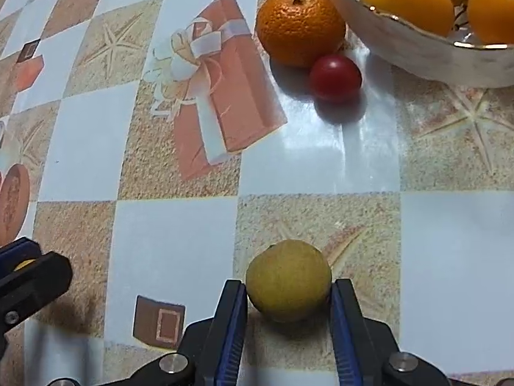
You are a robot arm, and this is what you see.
**Question:** is the red cherry tomato seen at (336, 79) down or up from the dull yellow-green round fruit seen at (288, 281) in the frame
**Answer:** up

**Question:** Up or down: where is the large orange mandarin in the image relative to the dull yellow-green round fruit seen at (288, 281)?
**Answer:** up

**Question:** I'm curious, is the red cherry tomato seen at (336, 79) wider than 0.01 meters? Answer yes or no.
**Answer:** Yes

